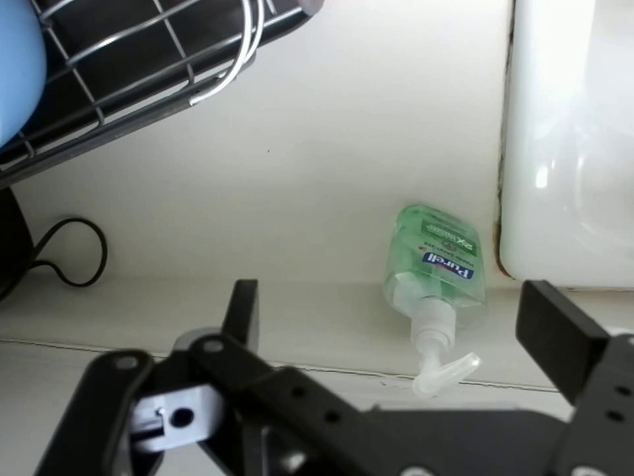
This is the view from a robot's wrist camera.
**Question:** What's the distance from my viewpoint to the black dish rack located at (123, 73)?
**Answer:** Roughly 13.8 in.

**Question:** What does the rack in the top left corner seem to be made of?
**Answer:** It seems to be made of metal wire.

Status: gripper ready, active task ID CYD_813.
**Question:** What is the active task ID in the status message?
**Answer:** The active task ID is CYD_813.

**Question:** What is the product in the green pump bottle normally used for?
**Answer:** Cleaning hands

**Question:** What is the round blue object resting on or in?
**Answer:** The blue object is in a metal wire rack.

